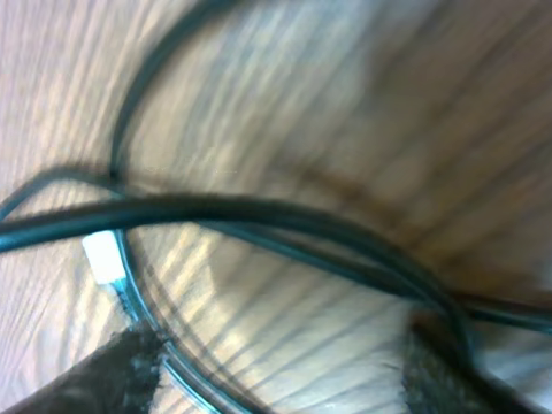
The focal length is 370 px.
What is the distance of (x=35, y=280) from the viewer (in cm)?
18.9

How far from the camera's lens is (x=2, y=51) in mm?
124

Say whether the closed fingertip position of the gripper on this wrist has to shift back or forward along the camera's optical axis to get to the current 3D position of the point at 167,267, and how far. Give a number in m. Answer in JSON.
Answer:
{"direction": "forward", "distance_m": 0.037}

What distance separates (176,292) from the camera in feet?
0.45

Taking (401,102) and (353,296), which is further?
(353,296)

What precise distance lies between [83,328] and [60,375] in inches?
2.96

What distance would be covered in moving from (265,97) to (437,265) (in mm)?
55

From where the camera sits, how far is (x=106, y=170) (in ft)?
0.41

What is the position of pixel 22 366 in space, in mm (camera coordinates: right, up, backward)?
(-174, -110, -261)

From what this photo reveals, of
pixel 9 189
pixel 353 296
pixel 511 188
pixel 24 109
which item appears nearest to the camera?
pixel 511 188

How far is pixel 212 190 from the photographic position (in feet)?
0.35

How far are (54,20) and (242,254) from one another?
0.281 ft

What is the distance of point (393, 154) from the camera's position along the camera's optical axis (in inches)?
3.05

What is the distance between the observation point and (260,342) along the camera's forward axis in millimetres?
125

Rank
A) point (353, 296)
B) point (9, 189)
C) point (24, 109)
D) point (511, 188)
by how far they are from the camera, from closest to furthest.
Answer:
point (511, 188) < point (353, 296) < point (24, 109) < point (9, 189)

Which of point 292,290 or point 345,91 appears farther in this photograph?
point 292,290

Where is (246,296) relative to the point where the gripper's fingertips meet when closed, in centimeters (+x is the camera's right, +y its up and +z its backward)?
(-1.2, 0.6, -2.4)

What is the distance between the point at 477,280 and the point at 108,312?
15.0cm

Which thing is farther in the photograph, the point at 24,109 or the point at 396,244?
the point at 24,109

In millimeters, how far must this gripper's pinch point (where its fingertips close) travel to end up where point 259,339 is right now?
33

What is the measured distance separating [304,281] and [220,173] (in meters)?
0.04

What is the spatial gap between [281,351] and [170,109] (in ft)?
0.27

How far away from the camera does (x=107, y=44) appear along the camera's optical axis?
101mm

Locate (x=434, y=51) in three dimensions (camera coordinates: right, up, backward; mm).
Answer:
(29, 28, -66)

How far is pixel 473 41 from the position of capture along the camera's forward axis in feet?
0.20

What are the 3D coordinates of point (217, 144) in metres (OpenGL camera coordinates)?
(-0.015, 0.016, -0.098)

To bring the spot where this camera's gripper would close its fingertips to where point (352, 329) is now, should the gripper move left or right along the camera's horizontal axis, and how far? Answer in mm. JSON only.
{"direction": "right", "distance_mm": 19}
